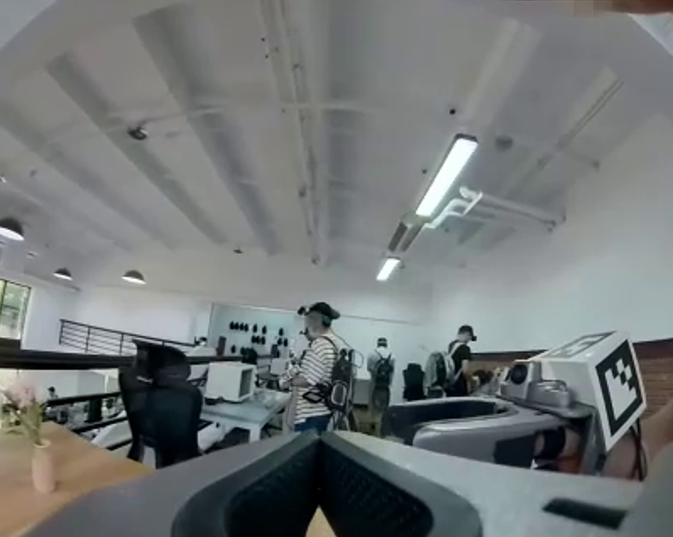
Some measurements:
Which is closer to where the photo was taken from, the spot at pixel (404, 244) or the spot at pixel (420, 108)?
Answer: The spot at pixel (420, 108).
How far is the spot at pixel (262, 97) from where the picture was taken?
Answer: 2.38 m.
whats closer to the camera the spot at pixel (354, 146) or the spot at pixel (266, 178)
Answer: The spot at pixel (354, 146).
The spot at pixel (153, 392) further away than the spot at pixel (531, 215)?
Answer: No.
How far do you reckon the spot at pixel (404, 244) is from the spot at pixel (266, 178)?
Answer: 2.26 m.
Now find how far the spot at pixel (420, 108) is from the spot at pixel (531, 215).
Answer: 1.58 m.
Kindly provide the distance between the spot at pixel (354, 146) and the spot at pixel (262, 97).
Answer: 1.12 m.
